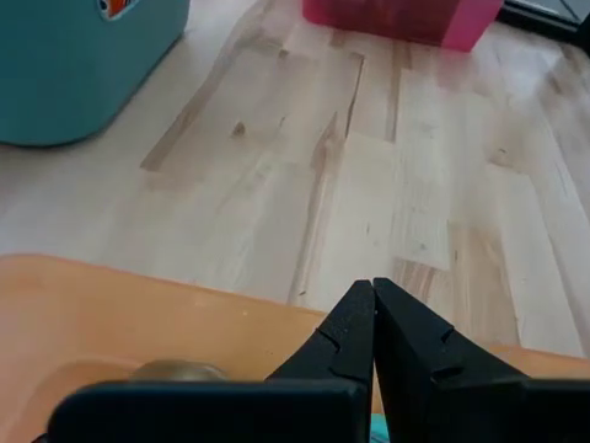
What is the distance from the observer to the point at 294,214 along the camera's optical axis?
0.27 meters

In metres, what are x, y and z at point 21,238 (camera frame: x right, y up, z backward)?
(-0.145, -0.009, -0.227)

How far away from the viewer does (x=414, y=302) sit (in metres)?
0.09

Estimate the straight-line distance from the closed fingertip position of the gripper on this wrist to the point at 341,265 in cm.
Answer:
14.0

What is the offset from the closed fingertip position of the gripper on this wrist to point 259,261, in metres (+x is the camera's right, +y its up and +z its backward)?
(-0.041, -0.004, -0.132)

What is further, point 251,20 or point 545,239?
point 251,20

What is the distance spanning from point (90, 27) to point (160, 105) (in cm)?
9.5

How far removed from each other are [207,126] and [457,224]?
20.6 cm

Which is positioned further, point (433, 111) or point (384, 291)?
point (433, 111)

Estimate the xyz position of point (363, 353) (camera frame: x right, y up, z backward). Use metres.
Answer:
(0.011, -0.022, -0.065)

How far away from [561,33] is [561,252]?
0.54 metres

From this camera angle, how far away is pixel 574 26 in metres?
0.63

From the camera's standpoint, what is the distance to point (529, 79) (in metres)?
0.49

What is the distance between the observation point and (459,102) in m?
0.41

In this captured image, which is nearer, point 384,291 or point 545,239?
point 384,291

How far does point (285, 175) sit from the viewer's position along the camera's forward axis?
29.3 centimetres

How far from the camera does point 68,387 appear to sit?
0.18 metres

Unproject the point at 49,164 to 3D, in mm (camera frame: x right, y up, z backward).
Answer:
(-153, 36, -265)

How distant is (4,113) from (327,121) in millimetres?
222

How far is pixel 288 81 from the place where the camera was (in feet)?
1.25

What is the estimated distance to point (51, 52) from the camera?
0.724 ft

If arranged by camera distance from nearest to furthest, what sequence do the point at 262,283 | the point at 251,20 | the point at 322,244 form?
the point at 262,283 → the point at 322,244 → the point at 251,20

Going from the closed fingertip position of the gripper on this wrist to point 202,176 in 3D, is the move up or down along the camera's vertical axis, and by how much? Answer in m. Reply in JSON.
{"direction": "up", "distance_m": 0.051}

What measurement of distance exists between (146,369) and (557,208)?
33.2cm

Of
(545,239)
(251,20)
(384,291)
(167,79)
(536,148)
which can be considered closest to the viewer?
(384,291)

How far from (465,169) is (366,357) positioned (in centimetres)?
31.3

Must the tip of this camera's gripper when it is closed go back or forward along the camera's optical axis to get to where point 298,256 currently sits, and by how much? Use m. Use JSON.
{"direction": "forward", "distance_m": 0.139}
